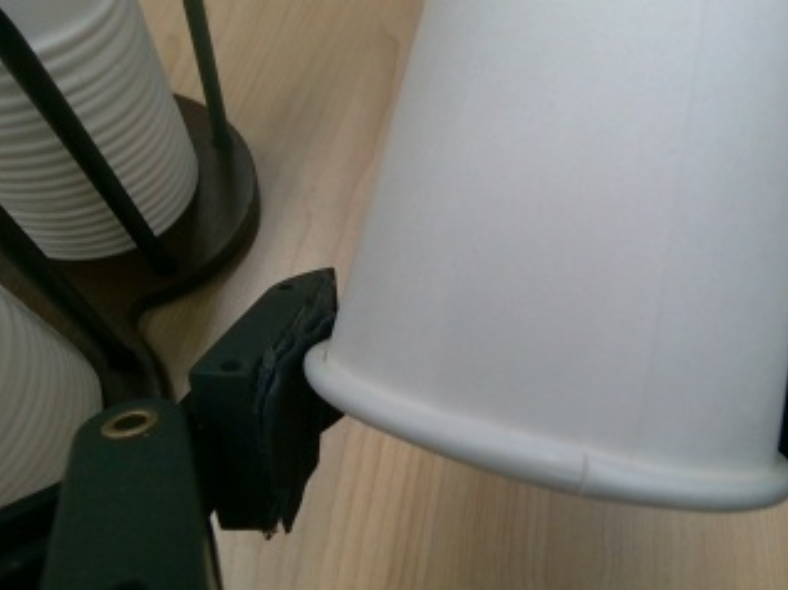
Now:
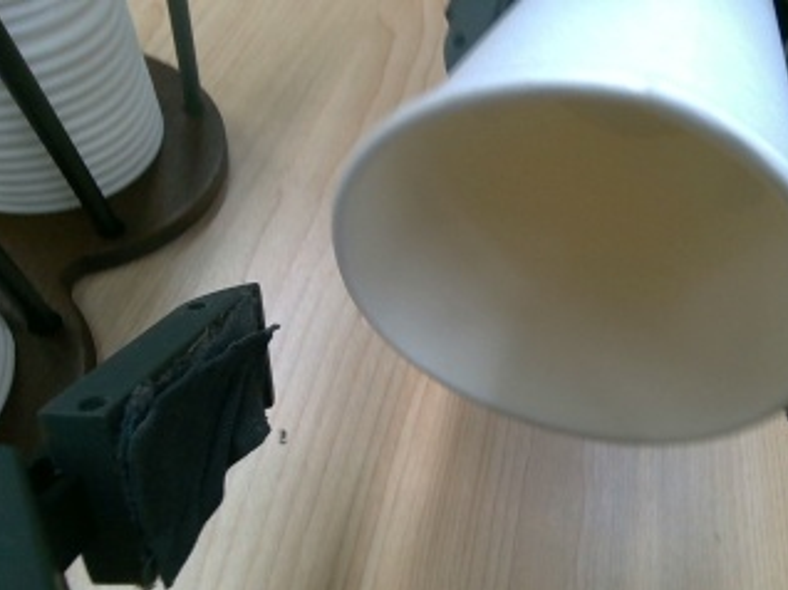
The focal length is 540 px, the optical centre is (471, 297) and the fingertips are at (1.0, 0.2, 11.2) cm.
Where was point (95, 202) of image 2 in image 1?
[148, 242]
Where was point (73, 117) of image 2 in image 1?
[121, 166]
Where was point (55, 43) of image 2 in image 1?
[101, 98]
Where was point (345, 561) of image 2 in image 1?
[402, 547]
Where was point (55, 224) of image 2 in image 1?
[116, 266]
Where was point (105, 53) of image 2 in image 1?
[144, 101]
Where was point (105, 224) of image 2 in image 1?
[159, 262]
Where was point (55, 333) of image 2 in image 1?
[131, 367]
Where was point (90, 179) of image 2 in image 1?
[143, 223]
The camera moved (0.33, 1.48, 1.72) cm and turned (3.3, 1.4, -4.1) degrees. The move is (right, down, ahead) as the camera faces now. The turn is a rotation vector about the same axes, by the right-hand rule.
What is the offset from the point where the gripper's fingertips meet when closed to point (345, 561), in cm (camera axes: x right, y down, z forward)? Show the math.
In image 1: (402, 547)
Lens distortion: small
Without the rotation = (402, 547) rotated by (-3.3, -1.4, 4.1) degrees = (367, 581)
Disparity in x = 367 - 345 = 22 px
Pixels from centre = 367 - 471 = -104 px
Depth = (focal length · move right - pixels from centre · move ahead) / disparity = (540 · 0.33 - (-104) · 1.72) / 22 = (178.2 - (-178.88)) / 22 = 357.08 / 22 = 16.2 cm
Right of the camera = (x - centre x) · depth / focal length = (345 - 471) · 16.2 / 540 = -3.8 cm
Down from the camera = (y - centre y) · depth / focal length = (561 - 297) · 16.2 / 540 = 7.9 cm
From the fingertips = (right, down, depth) - fingertips = (-3.8, 7.9, 16.2) - (1.0, 0.2, 11.2) = (-4.8, 7.7, 5.0) cm
Between the fingers? no
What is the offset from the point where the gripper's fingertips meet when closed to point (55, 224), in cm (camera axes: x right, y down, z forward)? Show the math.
In image 1: (116, 266)
Lens distortion: small
Without the rotation = (116, 266) rotated by (-3.3, -1.4, 4.1) degrees = (100, 271)
Disparity in y = 271 - 224 = 47 px
Pixels from centre = 271 - 297 = -26 px
Depth = (focal length · move down - pixels from centre · move ahead) / disparity = (540 · 1.48 - (-26) · 1.72) / 47 = (799.2 - (-44.72)) / 47 = 843.92 / 47 = 18.0 cm
Right of the camera = (x - centre x) · depth / focal length = (55 - 471) · 18.0 / 540 = -13.9 cm
Down from the camera = (y - centre y) · depth / focal length = (224 - 297) · 18.0 / 540 = -2.4 cm
From the fingertips = (right, down, depth) - fingertips = (-13.9, -2.4, 18.0) - (1.0, 0.2, 11.2) = (-14.9, -2.6, 6.8) cm
Between the fingers? no
